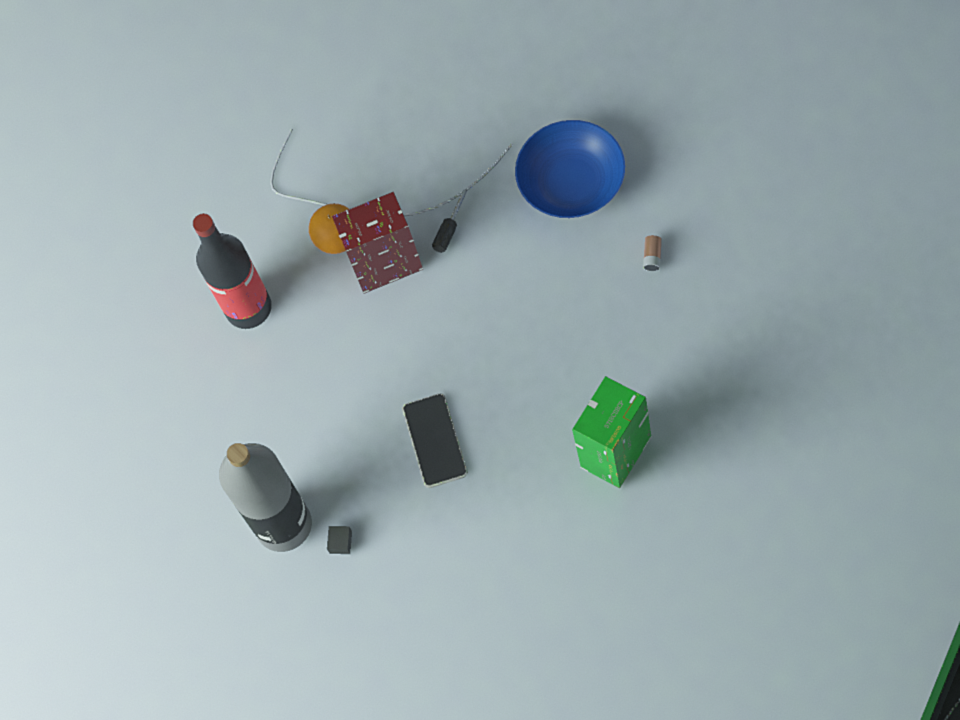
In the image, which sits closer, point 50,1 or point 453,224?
point 453,224

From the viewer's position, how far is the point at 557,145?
3.420m

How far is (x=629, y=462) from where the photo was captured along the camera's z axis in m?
3.177

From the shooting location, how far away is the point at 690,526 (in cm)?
316.6

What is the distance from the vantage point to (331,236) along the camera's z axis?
3349mm

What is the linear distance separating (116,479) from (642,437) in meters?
0.810

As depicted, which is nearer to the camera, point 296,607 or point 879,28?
point 296,607

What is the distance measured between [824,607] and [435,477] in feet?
1.985

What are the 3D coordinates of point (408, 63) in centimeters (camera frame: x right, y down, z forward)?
(-11.7, -48.5, 352.7)

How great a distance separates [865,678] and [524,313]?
2.494ft

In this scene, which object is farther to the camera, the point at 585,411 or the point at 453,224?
the point at 453,224

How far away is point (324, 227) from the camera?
334.9cm

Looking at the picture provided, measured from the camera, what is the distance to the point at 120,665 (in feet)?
10.465

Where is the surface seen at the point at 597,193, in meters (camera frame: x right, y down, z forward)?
(0.185, -0.261, 3.388)

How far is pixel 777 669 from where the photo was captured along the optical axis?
10.069ft

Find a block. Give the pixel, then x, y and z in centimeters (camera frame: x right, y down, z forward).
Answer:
[339,540], at (-20.8, 26.8, 319.8)

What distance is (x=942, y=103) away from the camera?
338.2cm

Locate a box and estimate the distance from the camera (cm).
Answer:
(378,242), 324.6 cm

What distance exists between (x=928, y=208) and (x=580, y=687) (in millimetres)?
916
